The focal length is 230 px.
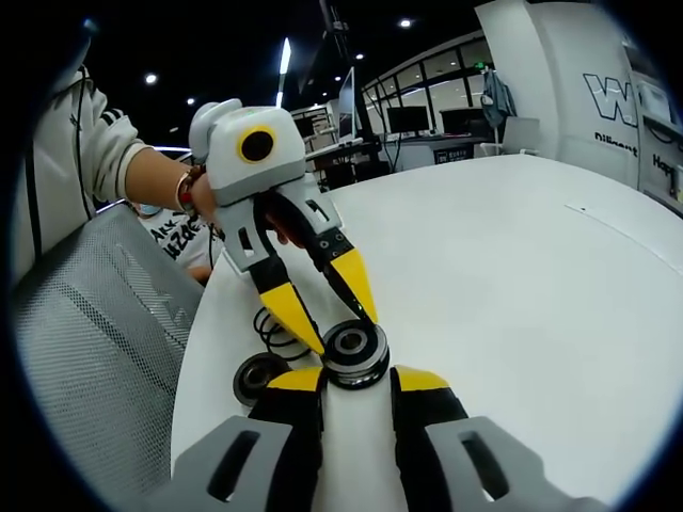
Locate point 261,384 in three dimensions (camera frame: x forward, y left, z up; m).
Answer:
(0.110, 0.052, -0.071)

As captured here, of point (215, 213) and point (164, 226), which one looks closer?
point (215, 213)

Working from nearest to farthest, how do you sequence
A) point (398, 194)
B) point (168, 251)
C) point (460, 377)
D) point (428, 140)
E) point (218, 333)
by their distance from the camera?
point (460, 377), point (218, 333), point (398, 194), point (168, 251), point (428, 140)

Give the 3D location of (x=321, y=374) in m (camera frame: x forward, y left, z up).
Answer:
(0.100, 0.015, -0.055)

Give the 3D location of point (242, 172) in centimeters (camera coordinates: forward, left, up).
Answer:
(13.7, 7.7, 6.3)

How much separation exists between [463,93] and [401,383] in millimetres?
4015

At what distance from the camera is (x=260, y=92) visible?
3.29 m

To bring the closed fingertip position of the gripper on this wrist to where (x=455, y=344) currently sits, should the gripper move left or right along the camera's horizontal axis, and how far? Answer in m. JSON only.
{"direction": "right", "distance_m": 0.062}

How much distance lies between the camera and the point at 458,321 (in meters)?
0.14

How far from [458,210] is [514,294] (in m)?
0.19

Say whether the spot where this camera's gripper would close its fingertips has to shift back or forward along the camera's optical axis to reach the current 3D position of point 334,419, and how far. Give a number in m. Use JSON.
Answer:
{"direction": "back", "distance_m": 0.022}

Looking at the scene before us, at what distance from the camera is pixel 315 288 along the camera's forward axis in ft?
0.71

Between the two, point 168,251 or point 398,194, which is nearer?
point 398,194

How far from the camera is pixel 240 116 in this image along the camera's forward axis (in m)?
0.12

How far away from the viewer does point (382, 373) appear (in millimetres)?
119

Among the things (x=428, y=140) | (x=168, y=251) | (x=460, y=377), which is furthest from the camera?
(x=428, y=140)

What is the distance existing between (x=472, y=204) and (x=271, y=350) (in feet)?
1.10

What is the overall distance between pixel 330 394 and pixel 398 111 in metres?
2.76

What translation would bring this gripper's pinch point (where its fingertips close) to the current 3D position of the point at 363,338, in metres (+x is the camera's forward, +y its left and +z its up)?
(0.001, -0.003, 0.017)

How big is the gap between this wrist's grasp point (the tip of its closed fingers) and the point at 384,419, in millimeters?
37

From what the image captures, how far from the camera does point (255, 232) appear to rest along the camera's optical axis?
5.78 inches

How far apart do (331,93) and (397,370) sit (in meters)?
5.81

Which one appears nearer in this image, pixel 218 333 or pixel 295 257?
pixel 218 333

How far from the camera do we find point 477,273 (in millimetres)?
179

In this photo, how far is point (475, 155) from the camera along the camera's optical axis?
1.83 m

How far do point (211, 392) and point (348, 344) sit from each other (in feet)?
0.38

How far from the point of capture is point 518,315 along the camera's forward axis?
0.13 metres
